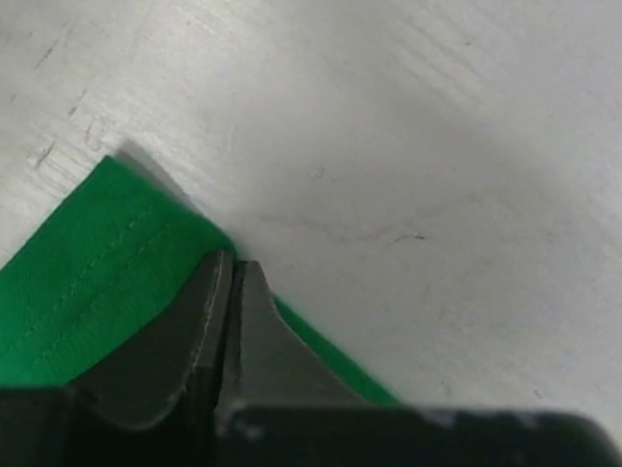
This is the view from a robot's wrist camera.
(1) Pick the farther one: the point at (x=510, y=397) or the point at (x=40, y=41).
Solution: point at (x=510, y=397)
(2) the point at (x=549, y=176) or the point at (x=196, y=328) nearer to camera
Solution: point at (x=196, y=328)
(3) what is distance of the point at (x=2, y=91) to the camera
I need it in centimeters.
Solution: 14
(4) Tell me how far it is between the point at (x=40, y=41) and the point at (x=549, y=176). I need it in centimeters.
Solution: 11
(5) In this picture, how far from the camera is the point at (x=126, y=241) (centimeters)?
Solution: 15
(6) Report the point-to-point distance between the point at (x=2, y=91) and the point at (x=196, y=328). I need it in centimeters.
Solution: 8
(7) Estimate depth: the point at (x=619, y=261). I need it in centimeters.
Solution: 15
